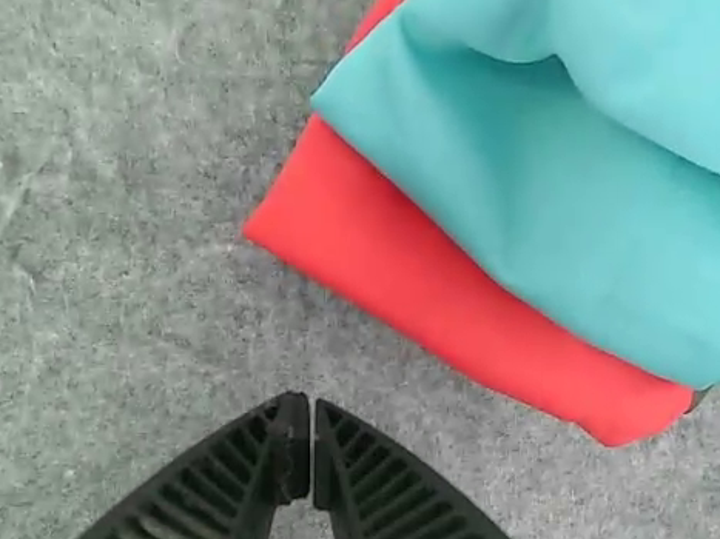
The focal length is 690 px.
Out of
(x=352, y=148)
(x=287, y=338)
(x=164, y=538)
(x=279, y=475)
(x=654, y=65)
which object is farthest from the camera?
(x=287, y=338)

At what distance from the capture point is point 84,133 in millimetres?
231

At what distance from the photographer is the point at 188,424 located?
9.46 inches

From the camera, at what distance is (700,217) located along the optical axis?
184 millimetres

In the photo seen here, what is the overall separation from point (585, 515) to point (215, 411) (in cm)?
15.3

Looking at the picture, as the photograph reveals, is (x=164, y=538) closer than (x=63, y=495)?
Yes

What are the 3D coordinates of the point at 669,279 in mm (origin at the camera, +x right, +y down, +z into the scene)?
(83, 3, 186)

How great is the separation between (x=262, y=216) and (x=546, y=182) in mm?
87

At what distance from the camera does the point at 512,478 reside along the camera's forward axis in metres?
0.27

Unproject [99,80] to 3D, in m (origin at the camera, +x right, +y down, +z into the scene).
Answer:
(-0.085, -0.062, 0.231)

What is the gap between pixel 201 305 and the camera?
0.24 m

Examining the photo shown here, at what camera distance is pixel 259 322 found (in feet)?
0.80

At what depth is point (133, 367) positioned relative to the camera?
0.24m

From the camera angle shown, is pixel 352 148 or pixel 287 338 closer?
pixel 352 148

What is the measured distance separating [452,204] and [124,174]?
0.11 metres

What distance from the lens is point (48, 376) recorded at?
231 millimetres

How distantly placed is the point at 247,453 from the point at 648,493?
0.724 ft

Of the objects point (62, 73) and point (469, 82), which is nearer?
point (469, 82)

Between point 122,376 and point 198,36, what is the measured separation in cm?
11.8

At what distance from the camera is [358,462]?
4.41 inches

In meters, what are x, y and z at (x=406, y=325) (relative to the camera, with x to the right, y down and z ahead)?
(0.015, 0.018, 0.217)

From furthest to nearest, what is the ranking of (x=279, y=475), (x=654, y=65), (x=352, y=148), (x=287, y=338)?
(x=287, y=338)
(x=352, y=148)
(x=654, y=65)
(x=279, y=475)
